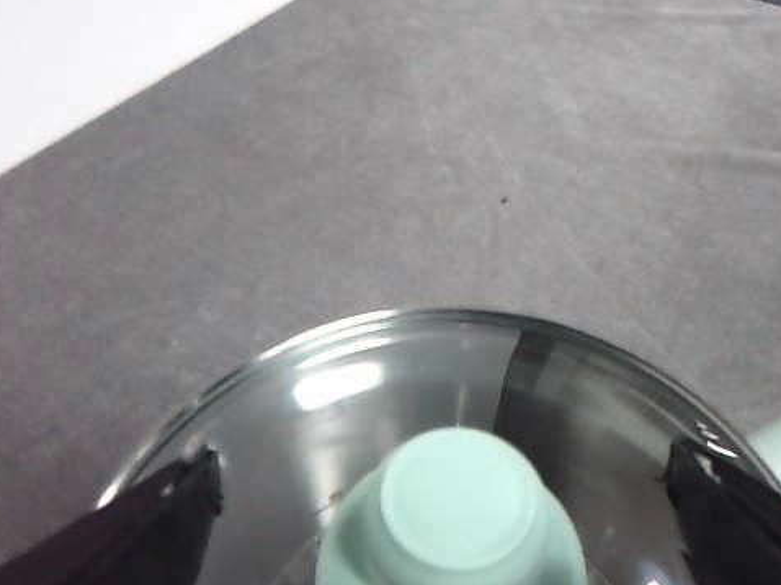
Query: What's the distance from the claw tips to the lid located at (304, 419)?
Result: 2.9 in
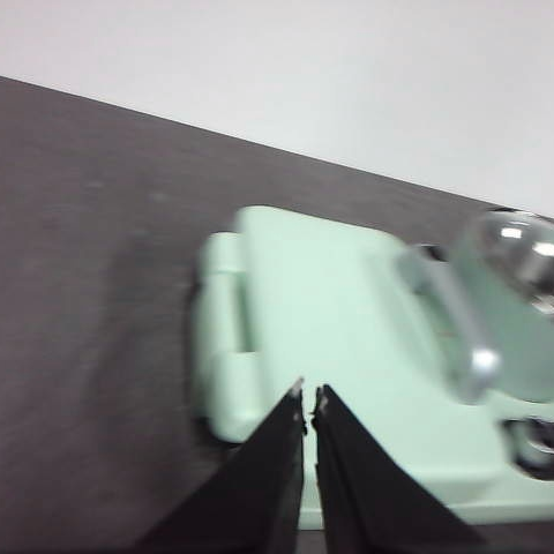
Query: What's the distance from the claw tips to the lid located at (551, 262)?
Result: 14.4 in
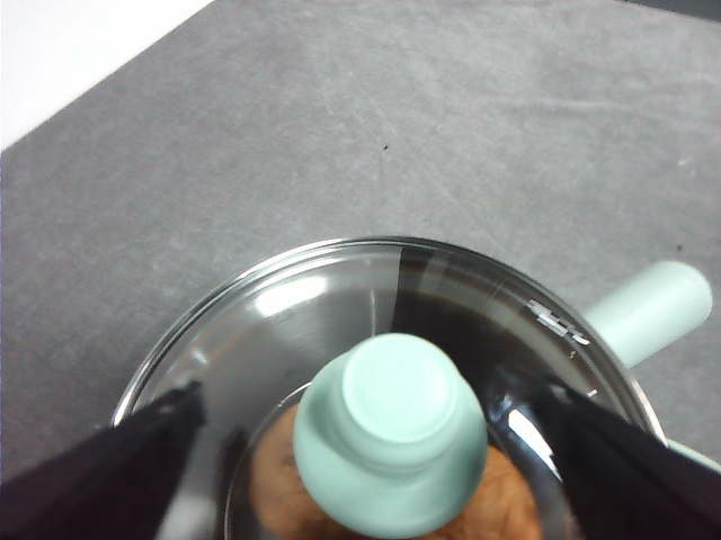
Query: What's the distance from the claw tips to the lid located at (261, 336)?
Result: 2.7 in
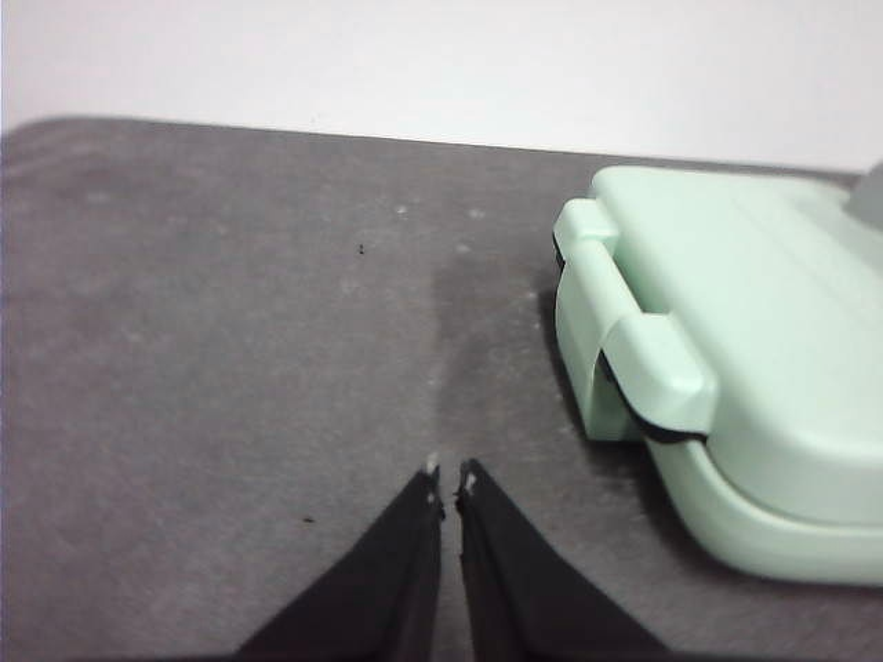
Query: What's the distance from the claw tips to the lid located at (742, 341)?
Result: 6.1 in
